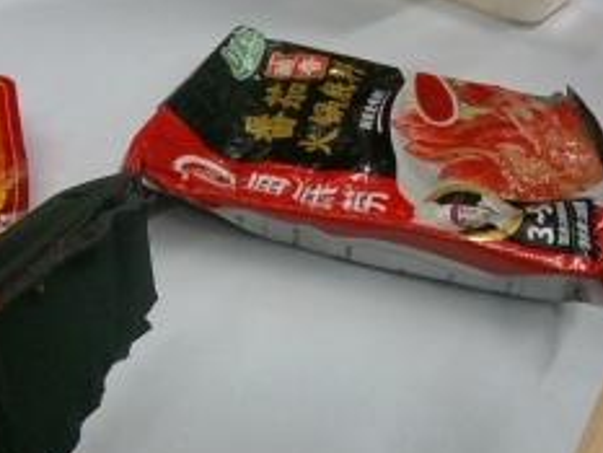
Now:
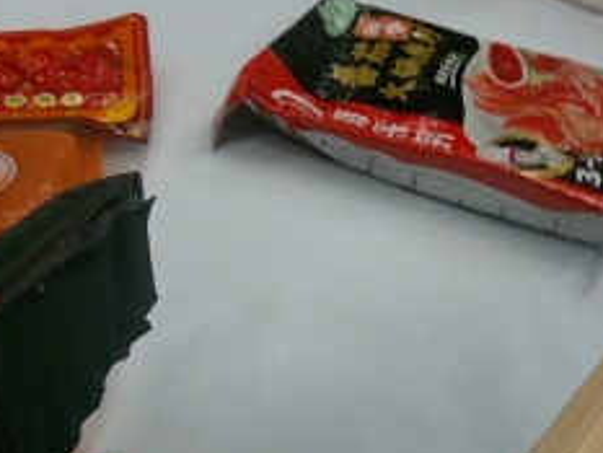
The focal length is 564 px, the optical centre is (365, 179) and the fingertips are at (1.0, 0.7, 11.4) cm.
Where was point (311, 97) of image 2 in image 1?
[222, 159]
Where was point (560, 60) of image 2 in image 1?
[491, 90]
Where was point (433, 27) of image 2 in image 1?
[351, 60]
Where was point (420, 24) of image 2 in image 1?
[337, 59]
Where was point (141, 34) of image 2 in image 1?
[8, 101]
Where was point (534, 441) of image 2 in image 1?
out of view
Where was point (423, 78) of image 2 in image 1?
[346, 125]
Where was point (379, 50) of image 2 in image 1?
[294, 93]
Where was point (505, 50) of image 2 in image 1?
[432, 81]
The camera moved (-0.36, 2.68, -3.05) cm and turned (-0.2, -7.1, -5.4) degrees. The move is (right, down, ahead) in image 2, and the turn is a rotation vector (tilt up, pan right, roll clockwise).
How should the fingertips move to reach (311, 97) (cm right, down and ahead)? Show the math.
Same point in image 1: (222, 159)
Lens distortion: small
Without the rotation = (222, 159) rotated by (0.2, 7.1, 5.4) degrees = (297, 148)
Shift in y = 148 − 97 = 51 px
Pixels from centre = 148 − 179 = -31 px
Depth = (focal length × move down − pixels from centre × move ahead) ÷ shift = (564 × 2.68 − (-31) × (-3.05)) ÷ 51 = (1511.52 − 94.55) ÷ 51 = 1416.97 ÷ 51 = 27.8 cm
Right of the camera = (x − centre x) × depth ÷ focal length = (311 − 365) × 27.8 ÷ 564 = -2.7 cm
Down from the camera = (y − centre y) × depth ÷ focal length = (97 − 179) × 27.8 ÷ 564 = -4.0 cm
From the fingertips = (right, down, depth) − fingertips = (-2.7, -4.0, 27.8) − (1.0, 0.7, 11.4) = (-3.7, -4.7, 16.4) cm
Between the fingers? no
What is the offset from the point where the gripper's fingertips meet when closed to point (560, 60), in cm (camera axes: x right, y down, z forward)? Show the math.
Same point in image 1: (491, 90)
Lens distortion: small
Without the rotation = (491, 90) rotated by (0.2, 7.1, 5.4) degrees = (575, 101)
Shift in y = 101 − 60 = 41 px
Pixels from centre = 101 − 179 = -78 px
Depth = (focal length × move down − pixels from centre × move ahead) ÷ shift = (564 × 2.68 − (-78) × (-3.05)) ÷ 41 = (1511.52 − 237.9) ÷ 41 = 1273.62 ÷ 41 = 31.1 cm
Right of the camera = (x − centre x) × depth ÷ focal length = (560 − 365) × 31.1 ÷ 564 = 10.8 cm
Down from the camera = (y − centre y) × depth ÷ focal length = (60 − 179) × 31.1 ÷ 564 = -6.6 cm
From the fingertips = (right, down, depth) − fingertips = (10.8, -6.6, 31.1) − (1.0, 0.7, 11.4) = (9.8, -7.3, 19.7) cm
Between the fingers? no
